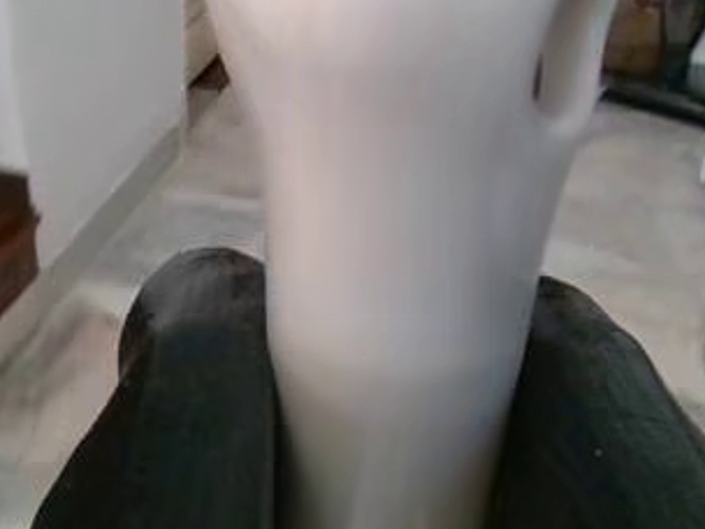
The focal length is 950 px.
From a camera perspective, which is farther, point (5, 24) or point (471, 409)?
point (5, 24)

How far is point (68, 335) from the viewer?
122.4 cm

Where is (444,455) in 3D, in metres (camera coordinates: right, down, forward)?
(0.007, 0.015, 0.075)

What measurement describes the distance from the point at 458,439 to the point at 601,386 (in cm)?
1.2

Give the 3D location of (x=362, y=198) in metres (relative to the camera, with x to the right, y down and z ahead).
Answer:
(0.001, -0.004, 0.063)

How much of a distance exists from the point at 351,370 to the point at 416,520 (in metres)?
0.017

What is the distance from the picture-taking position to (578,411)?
69 millimetres

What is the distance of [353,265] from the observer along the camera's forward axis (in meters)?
0.066

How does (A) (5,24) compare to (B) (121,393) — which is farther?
(A) (5,24)

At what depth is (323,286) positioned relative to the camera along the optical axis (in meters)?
0.067

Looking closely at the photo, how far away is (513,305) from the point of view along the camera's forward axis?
0.070 m

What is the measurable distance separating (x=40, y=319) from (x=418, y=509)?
1214mm

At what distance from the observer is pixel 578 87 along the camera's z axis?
0.216 ft

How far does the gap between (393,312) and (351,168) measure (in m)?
0.011

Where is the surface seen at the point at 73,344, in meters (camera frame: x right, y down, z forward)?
(-0.363, 0.104, 1.208)

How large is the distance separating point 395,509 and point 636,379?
0.071ft

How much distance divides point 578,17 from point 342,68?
0.017m

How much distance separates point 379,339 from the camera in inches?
2.67

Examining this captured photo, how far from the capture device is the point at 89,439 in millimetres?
67

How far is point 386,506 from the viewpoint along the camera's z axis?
78mm

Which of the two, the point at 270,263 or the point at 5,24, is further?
the point at 5,24
